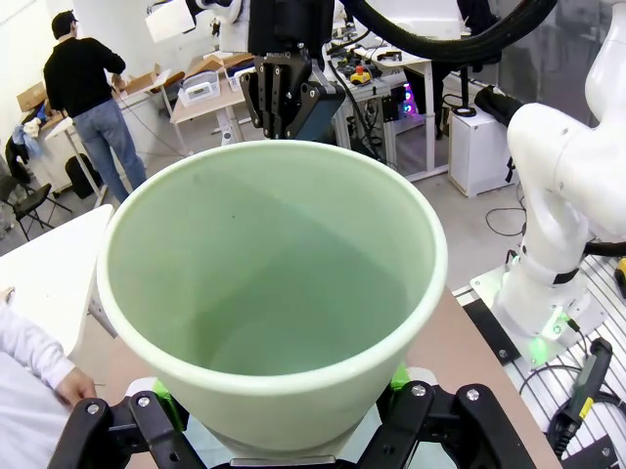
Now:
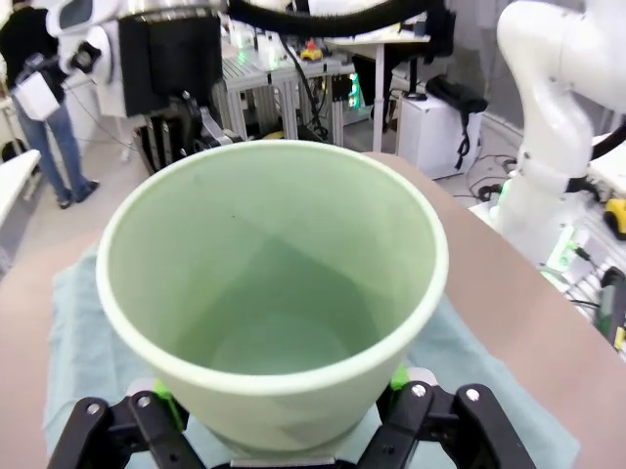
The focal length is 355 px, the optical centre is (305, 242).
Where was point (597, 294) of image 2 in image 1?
[584, 359]
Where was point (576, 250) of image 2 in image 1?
[568, 322]
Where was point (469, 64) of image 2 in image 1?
[519, 61]
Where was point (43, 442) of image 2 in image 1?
out of view
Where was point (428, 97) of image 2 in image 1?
[477, 111]
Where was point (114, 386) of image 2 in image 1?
[205, 436]
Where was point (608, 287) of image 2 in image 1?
[593, 357]
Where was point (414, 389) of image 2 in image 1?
on the gripper
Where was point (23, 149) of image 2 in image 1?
[88, 163]
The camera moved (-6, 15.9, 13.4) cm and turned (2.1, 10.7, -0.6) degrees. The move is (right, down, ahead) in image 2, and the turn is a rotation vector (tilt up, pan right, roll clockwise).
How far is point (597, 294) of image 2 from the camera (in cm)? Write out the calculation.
In image 1: (584, 359)
Lens distortion: too large to triangulate
Estimated depth ~ 44.5 cm
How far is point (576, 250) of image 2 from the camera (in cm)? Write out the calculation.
In image 1: (568, 322)
Lens distortion: too large to triangulate
Estimated depth ~ 45.7 cm
